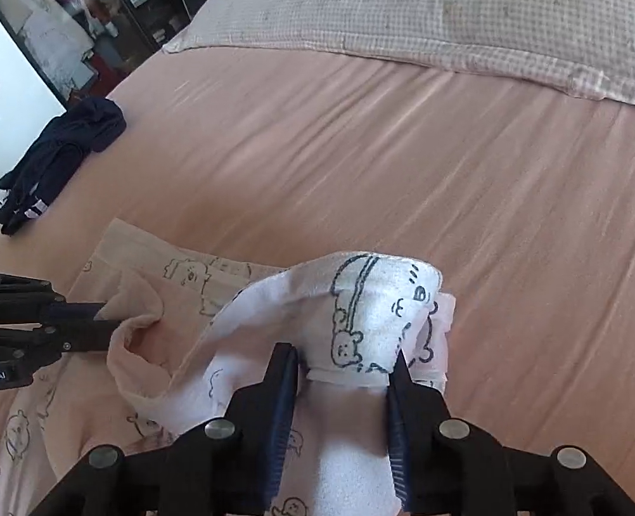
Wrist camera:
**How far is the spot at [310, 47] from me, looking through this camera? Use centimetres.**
34.4

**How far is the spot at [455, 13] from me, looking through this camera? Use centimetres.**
24.0

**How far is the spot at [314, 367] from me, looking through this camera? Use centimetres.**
11.8

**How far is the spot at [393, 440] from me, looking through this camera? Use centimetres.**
9.1

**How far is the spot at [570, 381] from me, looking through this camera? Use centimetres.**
11.4

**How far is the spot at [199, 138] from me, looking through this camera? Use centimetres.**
30.8

